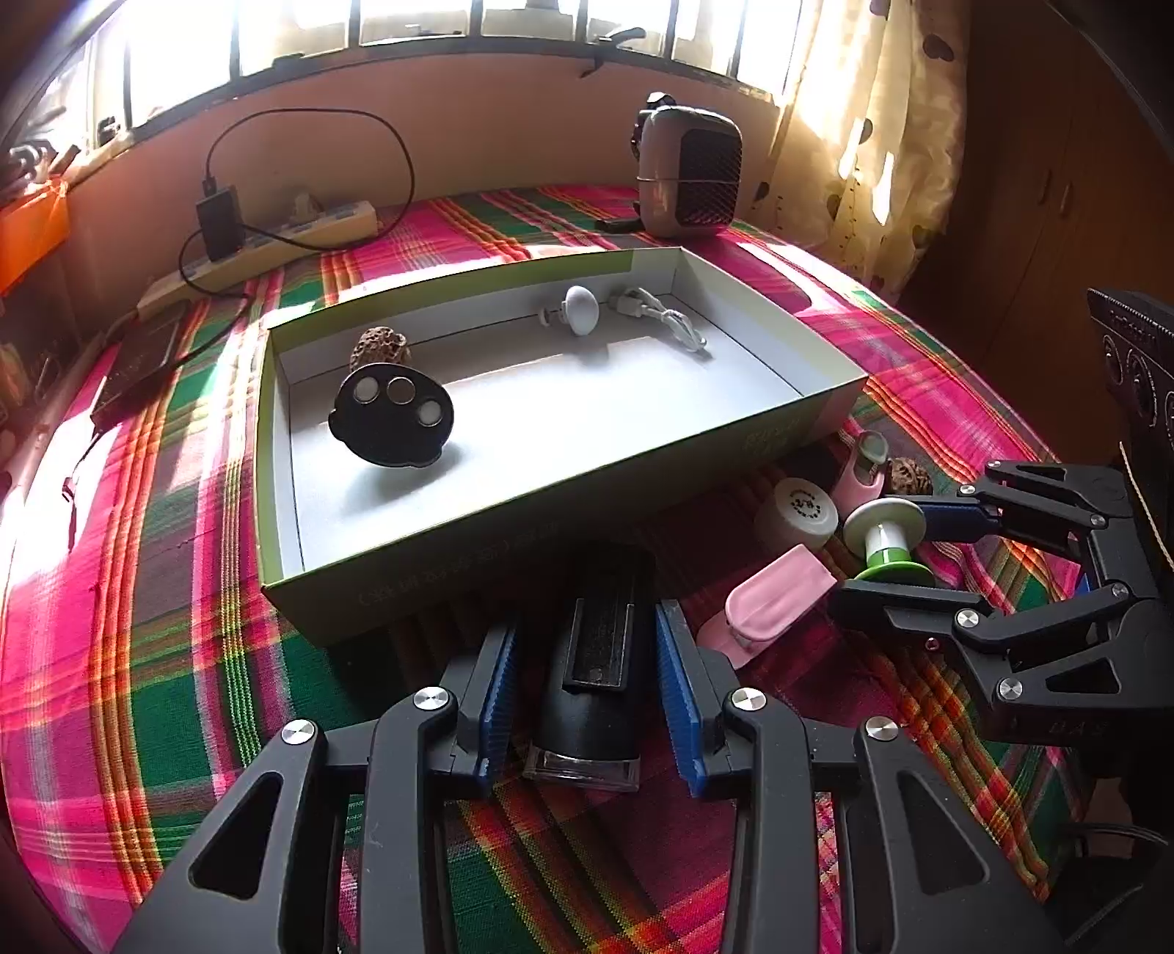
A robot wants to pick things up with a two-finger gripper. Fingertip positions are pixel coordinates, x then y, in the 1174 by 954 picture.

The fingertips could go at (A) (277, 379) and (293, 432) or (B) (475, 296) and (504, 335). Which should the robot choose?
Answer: B

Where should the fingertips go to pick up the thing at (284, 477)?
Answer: [[239, 418], [332, 389]]

